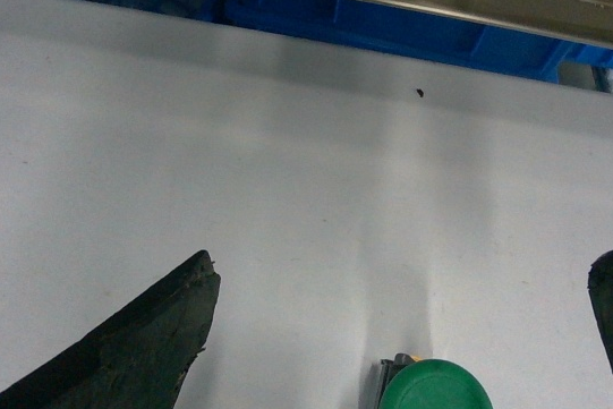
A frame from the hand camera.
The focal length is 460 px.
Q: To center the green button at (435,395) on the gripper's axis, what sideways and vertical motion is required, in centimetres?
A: Right by 1.3 cm; down by 6.1 cm
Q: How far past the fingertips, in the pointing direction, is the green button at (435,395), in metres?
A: Roughly 0.008 m
